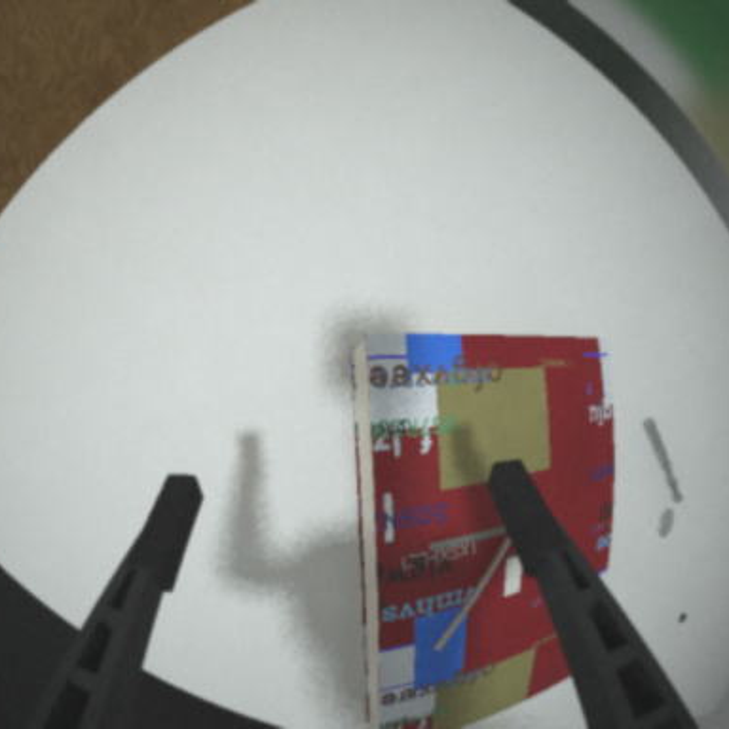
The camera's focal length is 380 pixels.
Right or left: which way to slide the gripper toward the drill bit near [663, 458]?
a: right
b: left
a: right
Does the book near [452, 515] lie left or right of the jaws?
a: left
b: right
b: right
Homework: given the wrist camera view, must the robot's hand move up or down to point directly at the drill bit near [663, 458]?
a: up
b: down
b: down
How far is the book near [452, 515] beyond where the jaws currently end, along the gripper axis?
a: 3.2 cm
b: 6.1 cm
a: 3.2 cm
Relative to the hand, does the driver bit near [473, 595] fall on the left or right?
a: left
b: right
b: right
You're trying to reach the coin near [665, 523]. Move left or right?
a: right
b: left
a: right
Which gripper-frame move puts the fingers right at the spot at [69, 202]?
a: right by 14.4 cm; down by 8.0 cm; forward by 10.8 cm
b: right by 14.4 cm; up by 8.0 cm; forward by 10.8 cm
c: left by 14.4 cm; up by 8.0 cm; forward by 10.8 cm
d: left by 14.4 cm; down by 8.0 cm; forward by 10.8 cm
c: left by 14.4 cm; up by 8.0 cm; forward by 10.8 cm
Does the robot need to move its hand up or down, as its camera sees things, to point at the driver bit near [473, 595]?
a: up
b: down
b: down
